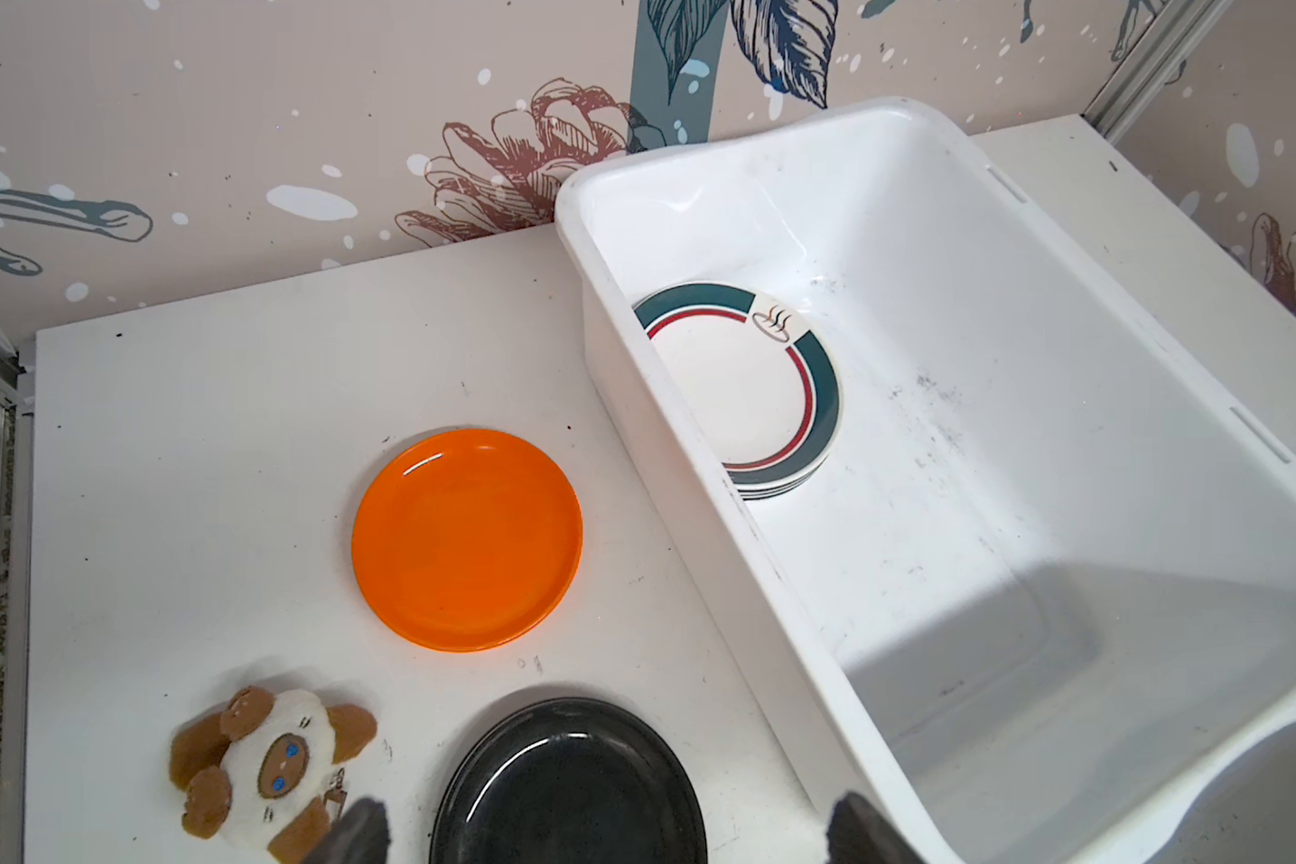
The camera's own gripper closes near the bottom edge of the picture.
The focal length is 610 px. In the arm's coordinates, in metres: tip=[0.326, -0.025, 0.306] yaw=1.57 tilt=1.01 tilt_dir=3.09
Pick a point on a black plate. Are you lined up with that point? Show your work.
Black plate: at (567, 860)
Where the gripper would land, going straight down: (560, 857)
Offset right in the picture ≈ 0.004 m
Offset up in the picture ≈ -0.001 m
Picture right, in the arm's axes = (cos(yaw), sin(yaw)) = (cos(1.57), sin(1.57)) = (0.001, 1.000)
Picture up, in the arm's axes = (-sin(yaw), cos(yaw)) = (-1.000, 0.001)
Move = offset right × picture right + offset up × picture up = 0.004 × (0.001, 1.000) + (-0.001) × (-1.000, 0.001) = (0.001, 0.004) m
New position = tip + move = (0.326, -0.025) + (0.001, 0.004) = (0.327, -0.021) m
Length of the move = √(0.001² + 0.004²) = 0.004 m
Lined up (within 0.02 m)? 0.004 < 0.02, so yes
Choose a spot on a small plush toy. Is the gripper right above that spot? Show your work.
Small plush toy: at (267, 777)
Where the gripper would land, going straight down: (560, 857)
Offset right in the picture ≈ -0.155 m
Offset up in the picture ≈ 0.036 m
Picture right, in the arm's axes = (cos(yaw), sin(yaw)) = (cos(1.57), sin(1.57)) = (0.001, 1.000)
Picture up, in the arm's axes = (-sin(yaw), cos(yaw)) = (-1.000, 0.001)
Move = offset right × picture right + offset up × picture up = -0.155 × (0.001, 1.000) + 0.036 × (-1.000, 0.001) = (-0.036, -0.155) m
New position = tip + move = (0.326, -0.025) + (-0.036, -0.155) = (0.290, -0.180) m
Length of the move = √((-0.036)² + (-0.155)²) = 0.159 m
Lined up (within 0.02 m)? 0.159 ≥ 0.02, so no
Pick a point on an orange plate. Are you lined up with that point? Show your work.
Orange plate: at (466, 538)
Where the gripper would land, going straight down: (560, 857)
Offset right in the picture ≈ -0.069 m
Offset up in the picture ≈ 0.178 m
Picture right, in the arm's axes = (cos(yaw), sin(yaw)) = (cos(1.57), sin(1.57)) = (0.001, 1.000)
Picture up, in the arm's axes = (-sin(yaw), cos(yaw)) = (-1.000, 0.001)
Move = offset right × picture right + offset up × picture up = -0.069 × (0.001, 1.000) + 0.178 × (-1.000, 0.001) = (-0.178, -0.069) m
New position = tip + move = (0.326, -0.025) + (-0.178, -0.069) = (0.148, -0.094) m
Length of the move = √((-0.178)² + (-0.069)²) = 0.191 m
Lined up (within 0.02 m)? 0.191 ≥ 0.02, so no
